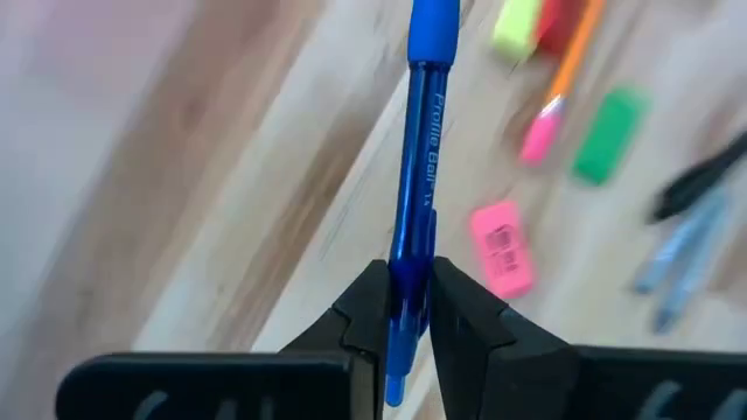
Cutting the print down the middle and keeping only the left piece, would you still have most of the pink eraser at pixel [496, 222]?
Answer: no
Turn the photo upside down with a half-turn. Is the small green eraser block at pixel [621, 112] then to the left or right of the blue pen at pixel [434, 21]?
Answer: left
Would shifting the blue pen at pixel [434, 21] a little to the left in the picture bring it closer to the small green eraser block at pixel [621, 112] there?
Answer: no
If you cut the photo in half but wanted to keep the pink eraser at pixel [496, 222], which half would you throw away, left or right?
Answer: left
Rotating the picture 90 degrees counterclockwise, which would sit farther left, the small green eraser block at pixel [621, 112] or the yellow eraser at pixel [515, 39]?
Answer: the yellow eraser
